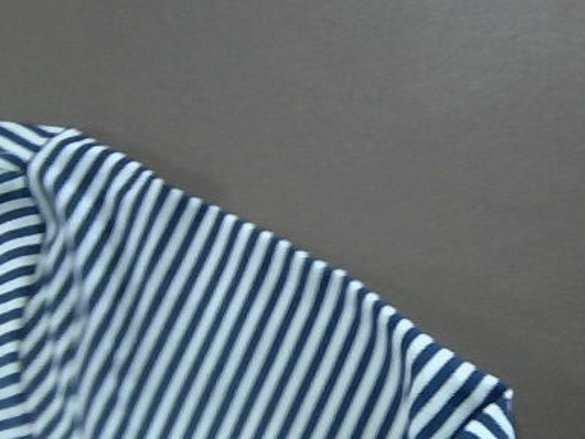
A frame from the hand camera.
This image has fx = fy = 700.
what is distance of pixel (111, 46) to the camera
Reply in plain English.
I'd say 0.230m.
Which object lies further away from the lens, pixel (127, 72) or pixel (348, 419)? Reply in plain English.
Probably pixel (127, 72).
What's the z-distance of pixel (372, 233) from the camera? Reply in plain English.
Somewhere near 0.199m.
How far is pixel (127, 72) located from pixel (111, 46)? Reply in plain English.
Roughly 0.011m in a straight line.
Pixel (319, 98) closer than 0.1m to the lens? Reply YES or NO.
NO
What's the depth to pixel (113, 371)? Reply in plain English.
I'd say 0.210m.
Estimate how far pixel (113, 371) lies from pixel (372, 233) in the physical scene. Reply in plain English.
Around 0.084m, point to point.
